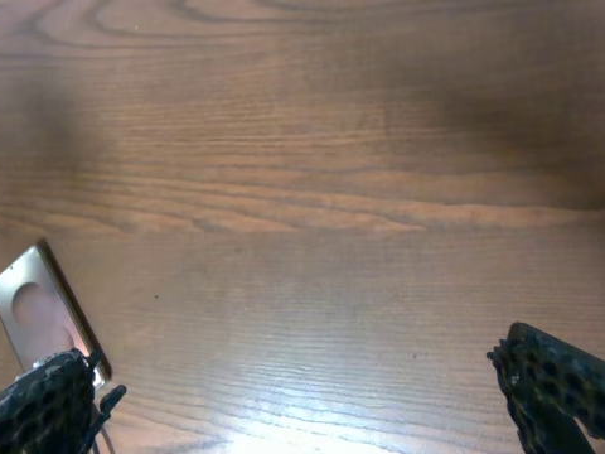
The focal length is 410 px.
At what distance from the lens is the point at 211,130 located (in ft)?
1.302

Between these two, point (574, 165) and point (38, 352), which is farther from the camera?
point (38, 352)

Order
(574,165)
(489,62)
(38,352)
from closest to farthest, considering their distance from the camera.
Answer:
(574,165) → (489,62) → (38,352)

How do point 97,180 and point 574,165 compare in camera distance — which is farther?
point 97,180

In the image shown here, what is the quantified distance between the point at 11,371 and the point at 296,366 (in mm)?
296

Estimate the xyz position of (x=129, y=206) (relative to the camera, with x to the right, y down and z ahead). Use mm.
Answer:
(-174, -21, 401)

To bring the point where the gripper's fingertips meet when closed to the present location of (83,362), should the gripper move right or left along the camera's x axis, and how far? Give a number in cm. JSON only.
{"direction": "left", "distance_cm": 4.6}

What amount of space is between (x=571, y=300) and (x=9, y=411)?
13.81 inches

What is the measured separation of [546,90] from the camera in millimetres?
341

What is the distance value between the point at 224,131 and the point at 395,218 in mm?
181

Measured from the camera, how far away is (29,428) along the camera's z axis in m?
0.074

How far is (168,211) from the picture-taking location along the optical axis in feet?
1.284

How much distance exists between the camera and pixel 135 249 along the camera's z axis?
0.392 m

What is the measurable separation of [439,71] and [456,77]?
16mm

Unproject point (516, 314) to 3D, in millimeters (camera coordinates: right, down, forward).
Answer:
(162, 67, 318)

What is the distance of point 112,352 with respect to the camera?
0.379m

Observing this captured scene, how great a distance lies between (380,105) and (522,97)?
0.376 ft

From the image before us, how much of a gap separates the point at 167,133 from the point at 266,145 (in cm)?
10.8

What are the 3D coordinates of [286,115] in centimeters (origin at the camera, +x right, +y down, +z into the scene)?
(-1.5, -10.5, 38.4)

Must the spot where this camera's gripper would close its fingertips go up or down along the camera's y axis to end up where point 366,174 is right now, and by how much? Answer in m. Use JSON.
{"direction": "up", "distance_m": 0.080}

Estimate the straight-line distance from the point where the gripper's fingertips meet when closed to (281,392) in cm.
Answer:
27.0

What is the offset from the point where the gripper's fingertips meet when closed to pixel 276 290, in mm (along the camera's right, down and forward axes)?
(-18, 21, 263)

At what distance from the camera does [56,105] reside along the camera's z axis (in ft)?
1.448

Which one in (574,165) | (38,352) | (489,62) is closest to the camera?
(574,165)

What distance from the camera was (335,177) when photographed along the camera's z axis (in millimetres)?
364

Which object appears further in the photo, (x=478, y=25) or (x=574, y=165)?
(x=478, y=25)

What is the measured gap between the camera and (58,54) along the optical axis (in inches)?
17.83
